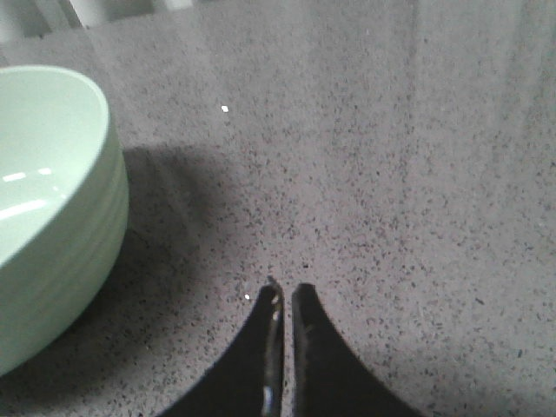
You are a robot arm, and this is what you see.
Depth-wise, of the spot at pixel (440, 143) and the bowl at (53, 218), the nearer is the bowl at (53, 218).
